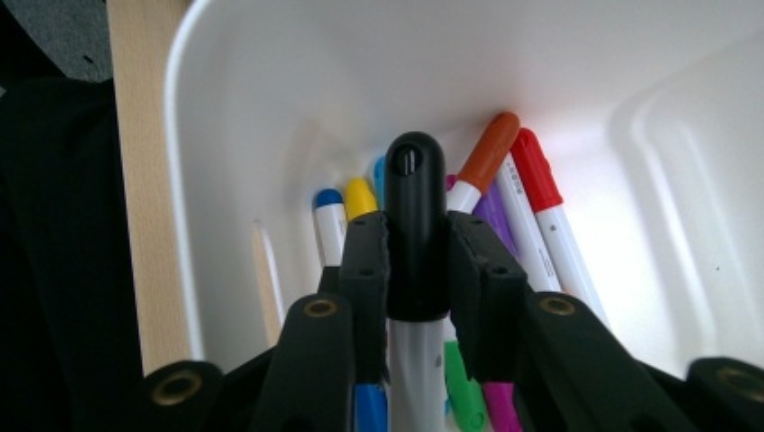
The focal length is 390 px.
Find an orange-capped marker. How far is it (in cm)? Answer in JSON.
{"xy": [476, 175], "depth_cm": 19.4}
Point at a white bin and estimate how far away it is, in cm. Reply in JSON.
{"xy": [307, 78], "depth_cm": 12.4}
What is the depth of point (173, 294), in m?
0.207
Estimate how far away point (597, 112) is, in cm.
22.3
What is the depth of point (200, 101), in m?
0.081
